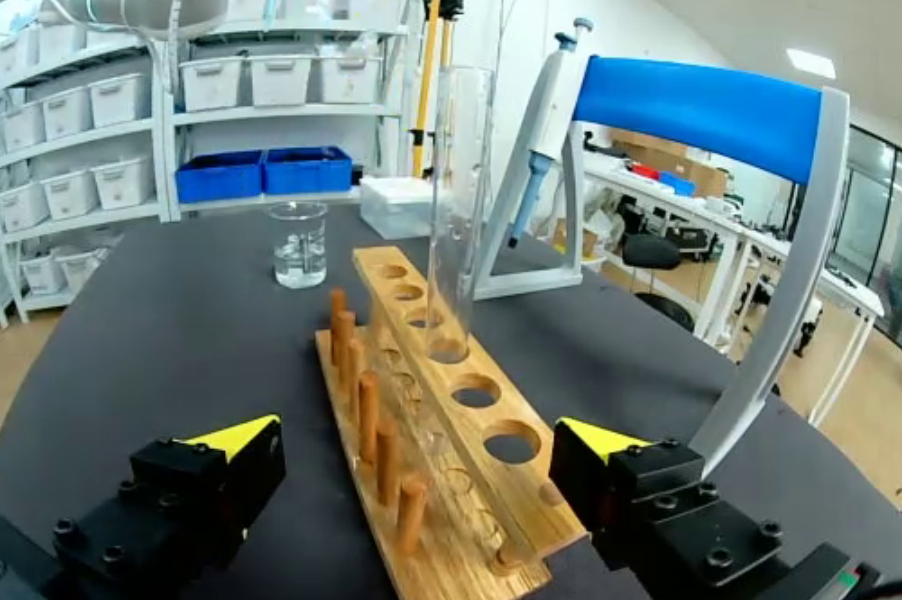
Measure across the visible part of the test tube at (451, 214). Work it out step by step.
Actual size ≈ 2.0 cm
Endpoints: (433, 213), (483, 216)
Size in the image = sqrt((483 - 433)^2 + (216 - 213)^2) = 50 px
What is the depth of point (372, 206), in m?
0.580
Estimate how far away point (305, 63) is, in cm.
138.2
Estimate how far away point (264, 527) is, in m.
0.161
